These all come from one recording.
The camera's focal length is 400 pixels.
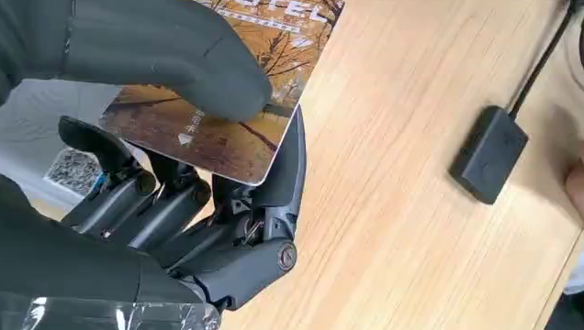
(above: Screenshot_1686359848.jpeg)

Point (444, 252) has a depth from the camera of 35.4 cm.
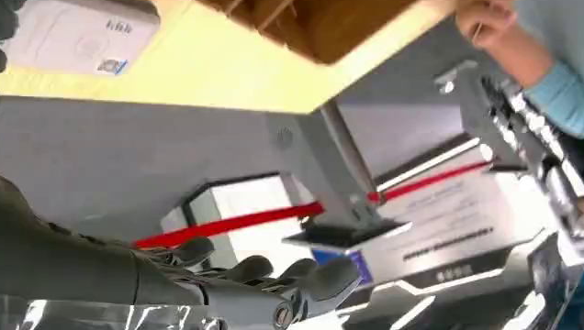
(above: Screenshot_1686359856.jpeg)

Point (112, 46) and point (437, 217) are 524.8 cm apart.
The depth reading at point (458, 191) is 511.4 cm.
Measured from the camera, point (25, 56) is 30.7 cm away.
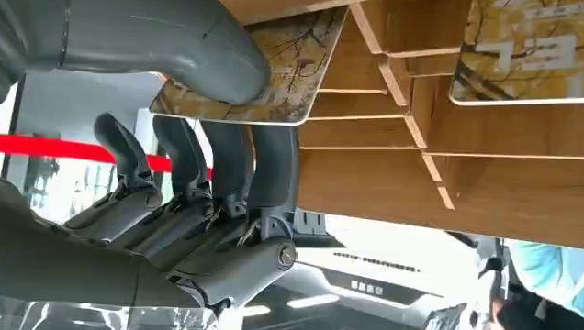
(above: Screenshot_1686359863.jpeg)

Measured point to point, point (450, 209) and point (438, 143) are 5.4 cm apart.
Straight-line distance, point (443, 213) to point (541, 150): 6.8 cm.
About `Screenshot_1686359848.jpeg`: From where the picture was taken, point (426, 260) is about 34.6 cm away.
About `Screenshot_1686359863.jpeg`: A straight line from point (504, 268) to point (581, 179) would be 174.8 cm long.
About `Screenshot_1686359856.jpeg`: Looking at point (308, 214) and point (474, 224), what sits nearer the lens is point (308, 214).
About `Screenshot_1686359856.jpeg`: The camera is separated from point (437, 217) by 514.4 cm.
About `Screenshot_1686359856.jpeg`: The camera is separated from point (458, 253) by 497.2 cm.
